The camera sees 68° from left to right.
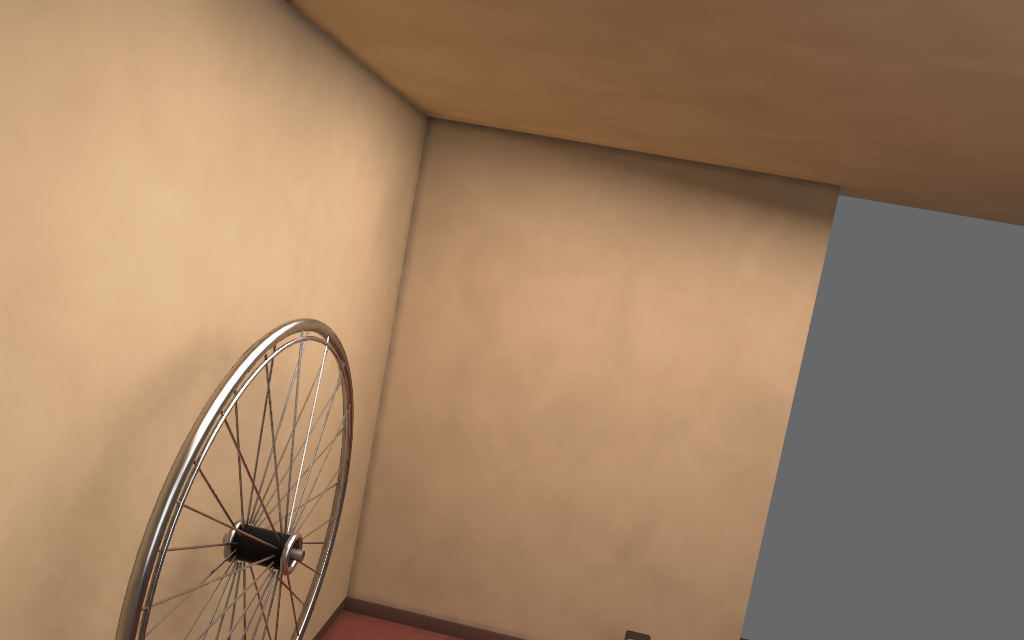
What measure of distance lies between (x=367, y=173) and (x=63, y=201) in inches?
61.12

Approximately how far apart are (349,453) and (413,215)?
1350 millimetres

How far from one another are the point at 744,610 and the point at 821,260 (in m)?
1.591

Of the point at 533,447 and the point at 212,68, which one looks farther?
the point at 533,447

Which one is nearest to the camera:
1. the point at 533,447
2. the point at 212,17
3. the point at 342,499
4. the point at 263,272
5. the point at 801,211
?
the point at 212,17

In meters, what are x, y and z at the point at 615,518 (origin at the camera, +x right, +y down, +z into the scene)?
(0.470, 0.902, 3.480)

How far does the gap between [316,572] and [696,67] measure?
182.0 centimetres

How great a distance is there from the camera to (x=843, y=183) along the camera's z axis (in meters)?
3.186

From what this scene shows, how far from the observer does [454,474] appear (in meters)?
3.559

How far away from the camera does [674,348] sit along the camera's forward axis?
339.1cm

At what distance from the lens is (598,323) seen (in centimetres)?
342.4

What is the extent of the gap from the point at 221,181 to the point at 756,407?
2459mm

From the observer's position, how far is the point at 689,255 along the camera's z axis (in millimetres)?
3353

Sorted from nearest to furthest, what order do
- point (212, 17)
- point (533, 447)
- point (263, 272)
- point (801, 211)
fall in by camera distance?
point (212, 17) → point (263, 272) → point (801, 211) → point (533, 447)

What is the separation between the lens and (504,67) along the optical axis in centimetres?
221.9

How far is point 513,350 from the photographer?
348.2 centimetres

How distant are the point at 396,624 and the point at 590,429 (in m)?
1.311

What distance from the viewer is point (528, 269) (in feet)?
11.305

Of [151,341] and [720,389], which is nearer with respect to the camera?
[151,341]

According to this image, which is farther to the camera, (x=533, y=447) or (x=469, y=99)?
(x=533, y=447)

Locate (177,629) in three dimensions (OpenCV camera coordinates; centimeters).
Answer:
(-87.9, 81.3, 201.2)

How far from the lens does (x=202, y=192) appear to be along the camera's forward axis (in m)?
1.723

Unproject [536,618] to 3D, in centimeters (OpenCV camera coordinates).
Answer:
(11.4, 138.7, 356.1)
